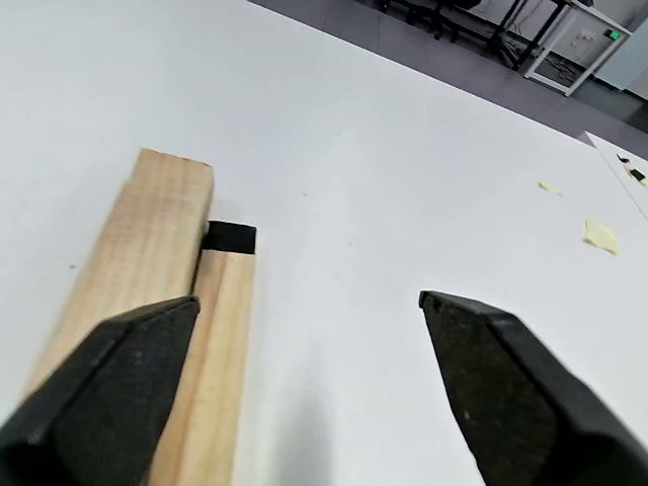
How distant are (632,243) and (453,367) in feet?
1.098

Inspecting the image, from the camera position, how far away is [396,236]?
203 mm

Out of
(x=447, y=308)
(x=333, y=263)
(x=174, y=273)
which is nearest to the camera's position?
(x=447, y=308)

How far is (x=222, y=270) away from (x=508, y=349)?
114 millimetres

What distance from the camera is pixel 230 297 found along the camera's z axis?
13.4 centimetres

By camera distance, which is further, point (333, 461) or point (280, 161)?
point (280, 161)

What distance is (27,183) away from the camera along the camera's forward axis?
151mm

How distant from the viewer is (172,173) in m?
0.149

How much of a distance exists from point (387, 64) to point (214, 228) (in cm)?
29.2

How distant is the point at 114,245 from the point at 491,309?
13.5 cm

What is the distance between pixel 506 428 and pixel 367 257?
0.133 meters

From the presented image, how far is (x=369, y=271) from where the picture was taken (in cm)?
18.4

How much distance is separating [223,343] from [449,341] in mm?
85

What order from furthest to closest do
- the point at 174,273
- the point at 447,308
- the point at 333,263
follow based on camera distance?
1. the point at 333,263
2. the point at 174,273
3. the point at 447,308

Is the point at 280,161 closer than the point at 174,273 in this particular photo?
No

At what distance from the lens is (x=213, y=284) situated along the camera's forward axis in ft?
0.443

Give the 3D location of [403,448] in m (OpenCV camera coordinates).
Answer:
(0.037, 0.080, 0.136)

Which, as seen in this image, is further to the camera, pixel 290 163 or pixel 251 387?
pixel 290 163

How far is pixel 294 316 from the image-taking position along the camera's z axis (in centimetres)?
15.4

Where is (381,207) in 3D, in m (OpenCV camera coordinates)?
(0.042, -0.041, 0.213)

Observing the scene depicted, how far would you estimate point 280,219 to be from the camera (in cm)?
18.3

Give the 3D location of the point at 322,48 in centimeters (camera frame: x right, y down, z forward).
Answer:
(0.2, -21.8, 30.7)

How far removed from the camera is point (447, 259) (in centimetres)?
20.4
